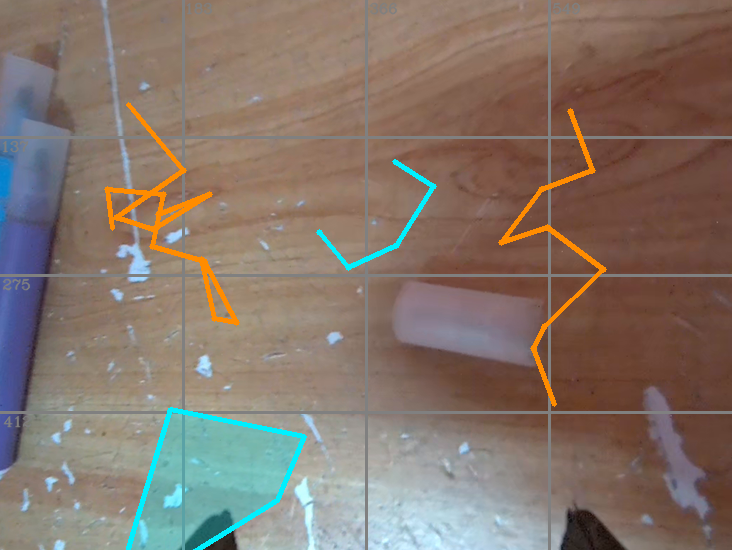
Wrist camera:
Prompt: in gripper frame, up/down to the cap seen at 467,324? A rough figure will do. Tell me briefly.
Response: 2 centimetres up in the tool frame.

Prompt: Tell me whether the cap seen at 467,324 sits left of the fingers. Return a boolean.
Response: False

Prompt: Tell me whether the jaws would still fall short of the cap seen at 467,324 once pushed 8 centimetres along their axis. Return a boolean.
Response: False

